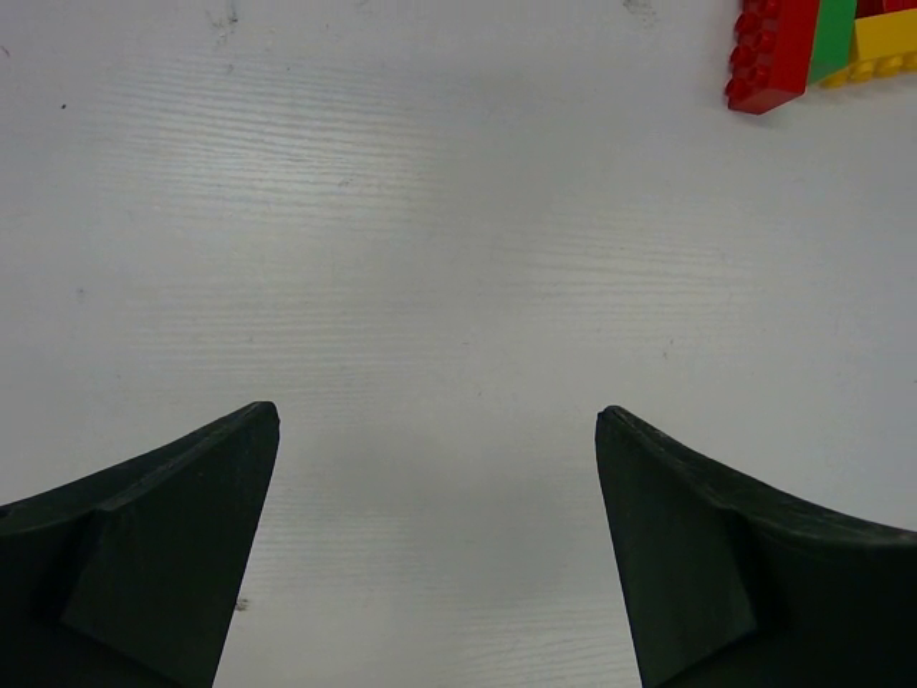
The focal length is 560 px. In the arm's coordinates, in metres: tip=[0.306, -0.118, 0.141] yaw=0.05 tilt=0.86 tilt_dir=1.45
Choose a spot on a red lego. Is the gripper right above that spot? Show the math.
Red lego: pixel (775, 29)
Spot straight below the gripper: (394, 376)
Offset right in the picture ≈ 0.172 m
Offset up in the picture ≈ 0.161 m
Picture right, in the arm's axes = (cos(yaw), sin(yaw)) = (cos(0.05), sin(0.05)) = (0.999, 0.050)
Picture up, in the arm's axes = (-sin(yaw), cos(yaw)) = (-0.050, 0.999)
Move = offset right * picture right + offset up * picture up = 0.172 * (0.999, 0.050) + 0.161 * (-0.050, 0.999) = (0.164, 0.169) m
Target = tip + move = (0.306, -0.118) + (0.164, 0.169) = (0.470, 0.051) m
Length of the move = sqrt(0.164^2 + 0.169^2) = 0.235 m
Lined up (within 0.02 m)? 0.235 >= 0.02, so no
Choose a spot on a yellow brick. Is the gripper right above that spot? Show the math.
Yellow brick: pixel (883, 49)
Spot straight below the gripper: (394, 376)
Offset right in the picture ≈ 0.227 m
Offset up in the picture ≈ 0.155 m
Picture right, in the arm's axes = (cos(yaw), sin(yaw)) = (cos(0.05), sin(0.05)) = (0.999, 0.050)
Picture up, in the arm's axes = (-sin(yaw), cos(yaw)) = (-0.050, 0.999)
Move = offset right * picture right + offset up * picture up = 0.227 * (0.999, 0.050) + 0.155 * (-0.050, 0.999) = (0.219, 0.166) m
Target = tip + move = (0.306, -0.118) + (0.219, 0.166) = (0.525, 0.048) m
Length of the move = sqrt(0.219^2 + 0.166^2) = 0.275 m
Lined up (within 0.02 m)? 0.275 >= 0.02, so no
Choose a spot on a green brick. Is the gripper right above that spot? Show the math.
Green brick: pixel (826, 60)
Spot straight below the gripper: (394, 376)
Offset right in the picture ≈ 0.198 m
Offset up in the picture ≈ 0.147 m
Picture right, in the arm's axes = (cos(yaw), sin(yaw)) = (cos(0.05), sin(0.05)) = (0.999, 0.050)
Picture up, in the arm's axes = (-sin(yaw), cos(yaw)) = (-0.050, 0.999)
Move = offset right * picture right + offset up * picture up = 0.198 * (0.999, 0.050) + 0.147 * (-0.050, 0.999) = (0.190, 0.157) m
Target = tip + move = (0.306, -0.118) + (0.190, 0.157) = (0.496, 0.039) m
Length of the move = sqrt(0.190^2 + 0.157^2) = 0.246 m
Lined up (within 0.02 m)? 0.246 >= 0.02, so no
